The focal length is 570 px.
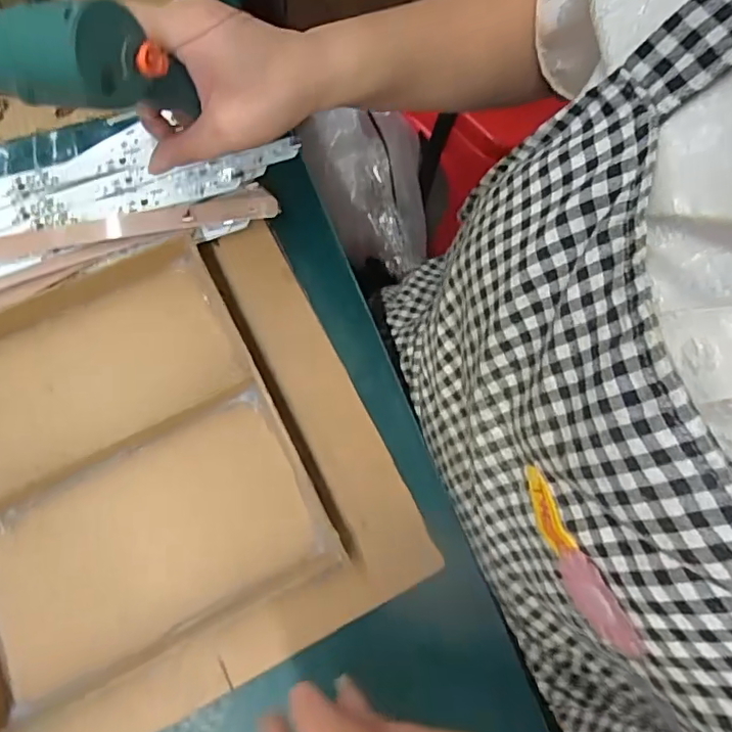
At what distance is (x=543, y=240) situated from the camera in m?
0.24

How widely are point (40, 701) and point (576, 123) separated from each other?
393 millimetres

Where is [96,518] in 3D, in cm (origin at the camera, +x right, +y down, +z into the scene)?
(-16.7, 9.2, 34.2)

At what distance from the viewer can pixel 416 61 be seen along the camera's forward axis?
0.34 metres

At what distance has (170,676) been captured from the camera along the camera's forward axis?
0.33m

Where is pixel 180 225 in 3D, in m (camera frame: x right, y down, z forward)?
(-0.124, -0.094, 0.355)

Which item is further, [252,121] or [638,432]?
[252,121]

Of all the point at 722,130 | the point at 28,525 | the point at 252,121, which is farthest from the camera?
the point at 28,525

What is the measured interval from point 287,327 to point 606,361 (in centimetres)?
22.1

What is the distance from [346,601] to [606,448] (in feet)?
0.63

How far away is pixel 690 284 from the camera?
0.662 feet

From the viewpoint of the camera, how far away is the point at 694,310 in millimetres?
188

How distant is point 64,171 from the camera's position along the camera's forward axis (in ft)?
1.21

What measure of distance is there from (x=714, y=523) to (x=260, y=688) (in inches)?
9.98

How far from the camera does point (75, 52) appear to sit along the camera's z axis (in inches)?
7.72

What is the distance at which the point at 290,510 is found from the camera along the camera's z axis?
35.4 cm

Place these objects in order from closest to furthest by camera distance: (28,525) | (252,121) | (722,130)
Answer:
(722,130) → (252,121) → (28,525)

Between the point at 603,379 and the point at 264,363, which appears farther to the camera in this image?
the point at 264,363

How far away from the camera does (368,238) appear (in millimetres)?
871

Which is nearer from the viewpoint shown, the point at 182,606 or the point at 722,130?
the point at 722,130

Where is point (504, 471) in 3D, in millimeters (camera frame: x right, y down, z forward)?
(61, 47, 287)

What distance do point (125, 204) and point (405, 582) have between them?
0.30m

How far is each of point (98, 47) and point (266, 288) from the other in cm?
20.2
